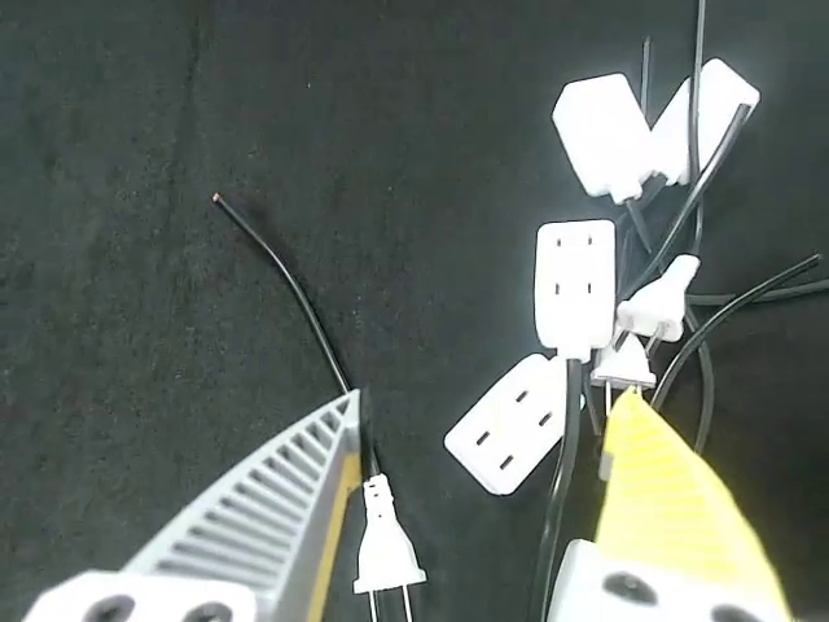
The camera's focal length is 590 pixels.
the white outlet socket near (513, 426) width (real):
3.0 cm
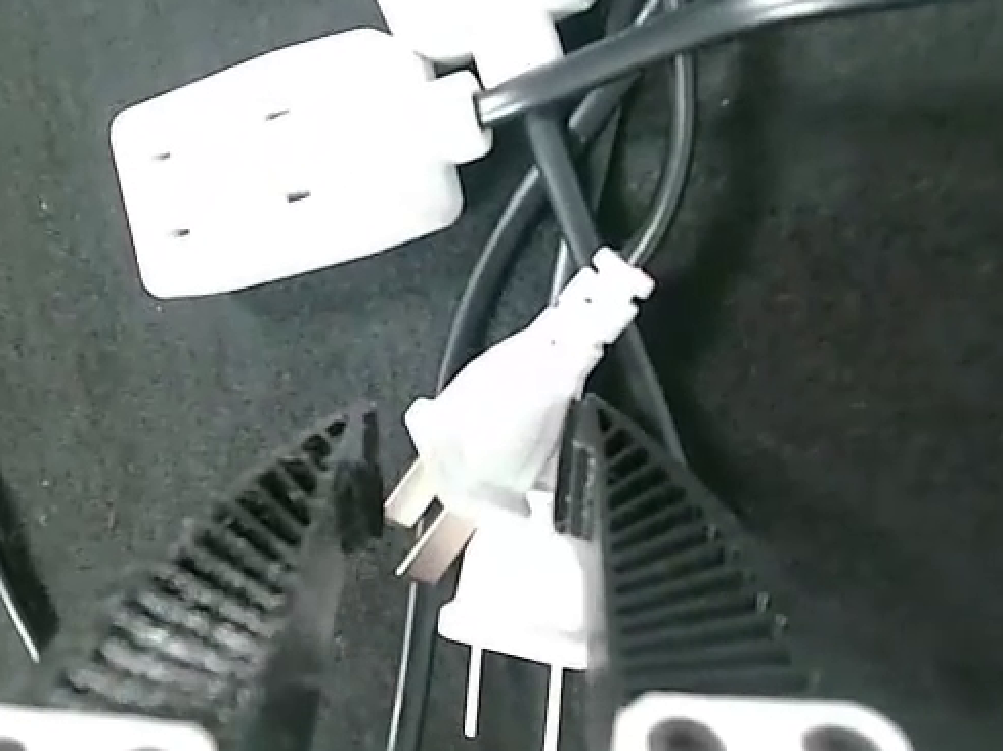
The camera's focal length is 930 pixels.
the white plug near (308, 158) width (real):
3.0 cm
